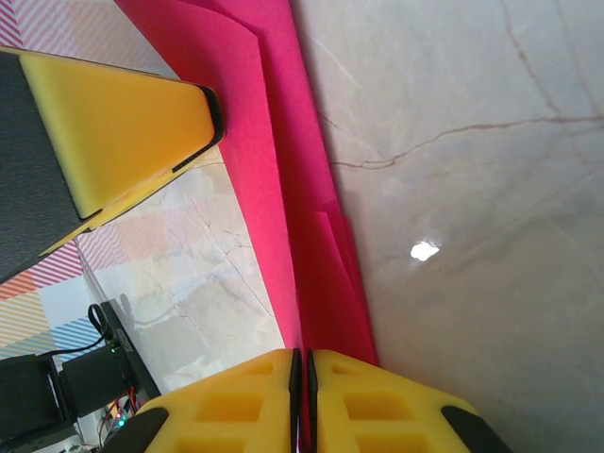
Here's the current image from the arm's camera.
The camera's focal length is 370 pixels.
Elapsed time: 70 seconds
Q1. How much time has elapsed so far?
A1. So far, 70 seconds have elapsed.

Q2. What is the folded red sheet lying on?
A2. It is lying on a shiny, marble-patterned surface.

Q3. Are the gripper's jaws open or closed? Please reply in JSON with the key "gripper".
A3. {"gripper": "closed"}

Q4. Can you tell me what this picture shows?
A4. A yellow gripper reaches toward folded red paper-like material on a glossy marble-patterned surface, with a yellow and black object and a patterned cloth off to the left.

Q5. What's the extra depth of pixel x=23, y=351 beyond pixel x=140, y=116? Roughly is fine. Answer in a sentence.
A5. The additional distance from the camera to pixel x=23, y=351, beyond pixel x=140, y=116, is 0.55 m.

